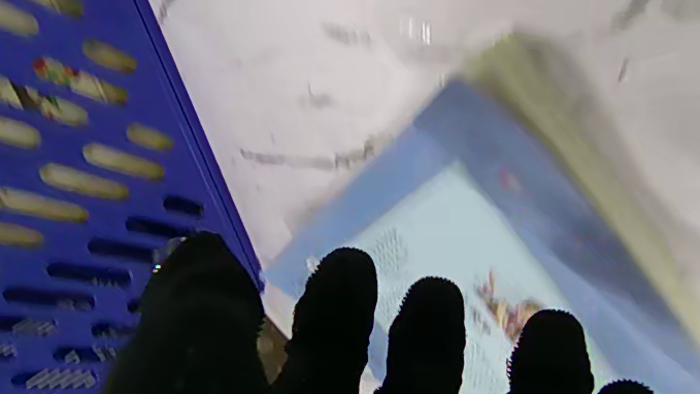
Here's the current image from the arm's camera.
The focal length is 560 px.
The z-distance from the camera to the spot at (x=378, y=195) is 23.9 cm.
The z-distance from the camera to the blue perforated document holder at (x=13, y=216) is 30.3 cm.
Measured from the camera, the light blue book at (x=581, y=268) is 17.1 cm away.
